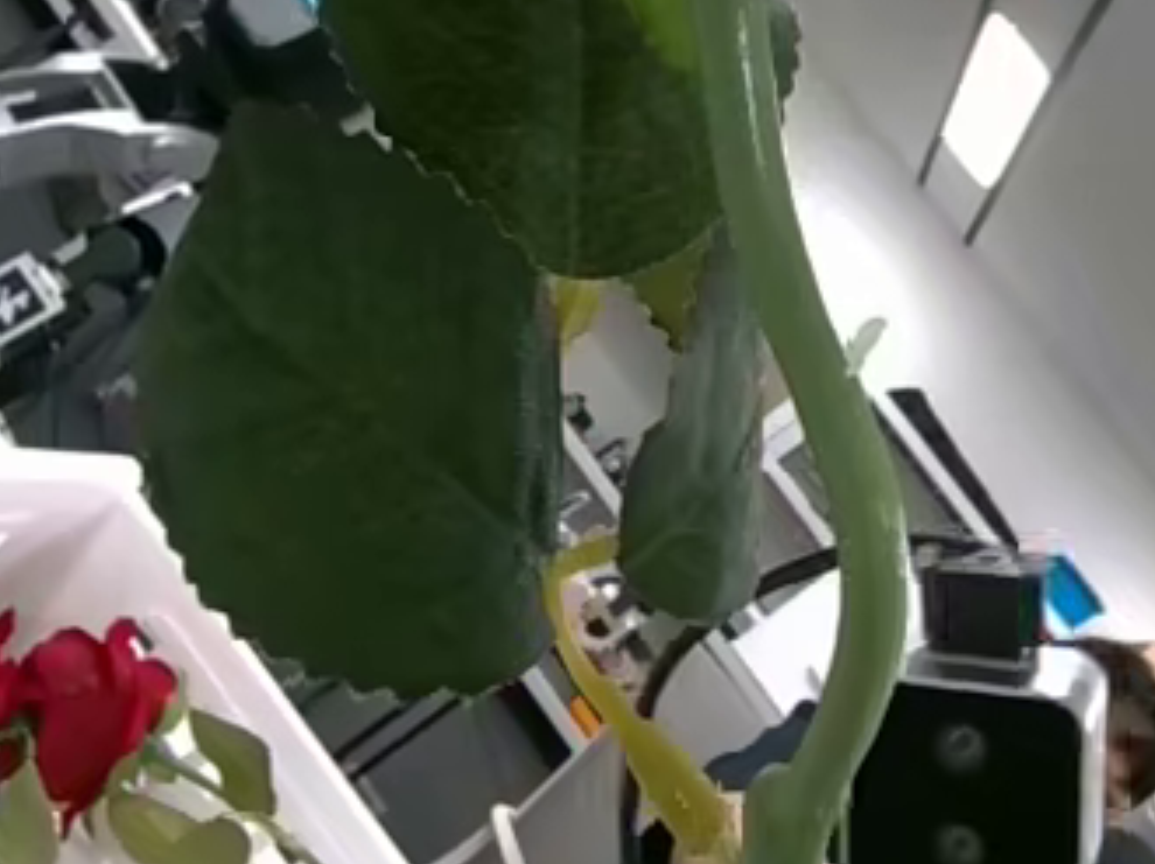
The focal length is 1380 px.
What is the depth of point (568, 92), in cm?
12.5
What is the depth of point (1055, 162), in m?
4.969
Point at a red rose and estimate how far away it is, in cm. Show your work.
Position in the image: (85, 704)
Edge pixels: (39, 643), (125, 754)
Size in pixels = √((125 − 39)² + (754 − 643)²) = 140 px
Real size ≈ 6.0 cm
Distance = focal length × real size ÷ size in pixels = 1380 × 6.0 ÷ 140 = 59.1 cm
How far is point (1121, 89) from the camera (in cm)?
425.8
